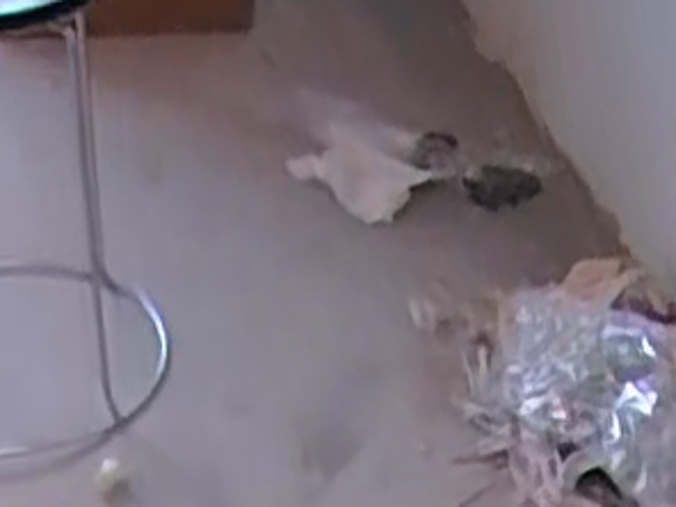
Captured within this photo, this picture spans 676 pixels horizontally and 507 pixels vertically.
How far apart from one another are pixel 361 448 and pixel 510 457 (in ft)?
0.46

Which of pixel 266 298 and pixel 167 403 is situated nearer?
pixel 167 403

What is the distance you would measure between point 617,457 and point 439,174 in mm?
462

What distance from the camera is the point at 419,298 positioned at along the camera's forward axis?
5.007 feet

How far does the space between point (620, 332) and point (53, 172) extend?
0.59 meters

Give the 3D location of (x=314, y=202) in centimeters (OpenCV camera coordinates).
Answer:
(-2.8, -6.1, 163.7)

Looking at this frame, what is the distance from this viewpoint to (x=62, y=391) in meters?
1.46

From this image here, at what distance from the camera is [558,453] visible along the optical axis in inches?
50.73

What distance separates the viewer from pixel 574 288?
144.9 cm

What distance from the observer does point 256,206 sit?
5.340ft

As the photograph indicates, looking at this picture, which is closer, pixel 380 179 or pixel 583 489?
pixel 583 489

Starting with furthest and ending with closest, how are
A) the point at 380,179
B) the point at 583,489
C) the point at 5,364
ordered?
the point at 380,179
the point at 5,364
the point at 583,489

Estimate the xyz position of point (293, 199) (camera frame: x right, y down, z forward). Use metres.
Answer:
(-0.052, -0.063, 1.630)

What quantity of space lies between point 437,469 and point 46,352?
0.44 metres

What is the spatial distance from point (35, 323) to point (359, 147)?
1.378 feet

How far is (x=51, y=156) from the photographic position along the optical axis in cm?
140.1

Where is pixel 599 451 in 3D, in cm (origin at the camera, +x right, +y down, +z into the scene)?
(24.4, 18.4, 127.7)

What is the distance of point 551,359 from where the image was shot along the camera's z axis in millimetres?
1361

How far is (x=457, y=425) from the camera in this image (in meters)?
1.33

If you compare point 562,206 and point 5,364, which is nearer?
point 5,364

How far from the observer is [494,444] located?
131.0 cm

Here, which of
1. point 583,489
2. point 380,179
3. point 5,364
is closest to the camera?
point 583,489

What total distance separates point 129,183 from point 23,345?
21.8 centimetres
